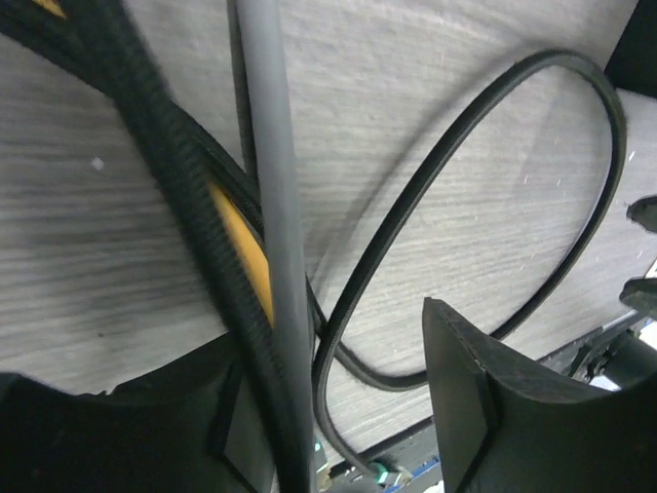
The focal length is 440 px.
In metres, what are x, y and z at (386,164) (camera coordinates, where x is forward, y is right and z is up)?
(0.145, 0.019, 0.027)

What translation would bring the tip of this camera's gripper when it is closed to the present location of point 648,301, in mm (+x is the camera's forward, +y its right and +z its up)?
(12, 114, -3)

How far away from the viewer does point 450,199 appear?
17.6 centimetres

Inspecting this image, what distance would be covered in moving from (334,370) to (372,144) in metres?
0.103

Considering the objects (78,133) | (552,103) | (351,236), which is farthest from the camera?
(552,103)

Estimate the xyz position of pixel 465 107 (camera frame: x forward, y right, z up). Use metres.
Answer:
(0.151, 0.048, 0.049)

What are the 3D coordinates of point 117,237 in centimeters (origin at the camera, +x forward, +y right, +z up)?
(10.8, -4.9, 0.2)

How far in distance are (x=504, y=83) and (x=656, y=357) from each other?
1.629ft

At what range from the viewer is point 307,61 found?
0.110m

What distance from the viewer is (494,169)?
0.182 m

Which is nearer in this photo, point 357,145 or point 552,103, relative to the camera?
point 357,145

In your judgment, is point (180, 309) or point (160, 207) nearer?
point (160, 207)

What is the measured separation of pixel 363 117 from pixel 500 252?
13.2 cm

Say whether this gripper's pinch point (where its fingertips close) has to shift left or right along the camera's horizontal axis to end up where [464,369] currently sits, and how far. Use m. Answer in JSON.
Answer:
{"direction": "right", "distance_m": 0.017}

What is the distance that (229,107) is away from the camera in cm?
10.6

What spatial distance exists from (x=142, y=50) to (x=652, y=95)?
19.8cm

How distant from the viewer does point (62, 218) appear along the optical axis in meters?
0.099

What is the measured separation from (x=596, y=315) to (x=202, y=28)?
1.532 feet

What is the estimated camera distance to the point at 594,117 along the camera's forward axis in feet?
0.681

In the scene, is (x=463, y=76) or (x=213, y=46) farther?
(x=463, y=76)

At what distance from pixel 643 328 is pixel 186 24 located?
0.653 meters

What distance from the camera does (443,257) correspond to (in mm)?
197

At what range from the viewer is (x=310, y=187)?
132 mm

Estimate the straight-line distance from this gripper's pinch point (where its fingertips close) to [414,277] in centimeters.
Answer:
5.1

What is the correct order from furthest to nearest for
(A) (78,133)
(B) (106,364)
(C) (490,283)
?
(C) (490,283) → (B) (106,364) → (A) (78,133)

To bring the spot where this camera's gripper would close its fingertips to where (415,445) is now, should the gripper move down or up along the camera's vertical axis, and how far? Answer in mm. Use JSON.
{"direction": "down", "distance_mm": 117}

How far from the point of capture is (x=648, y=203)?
183mm
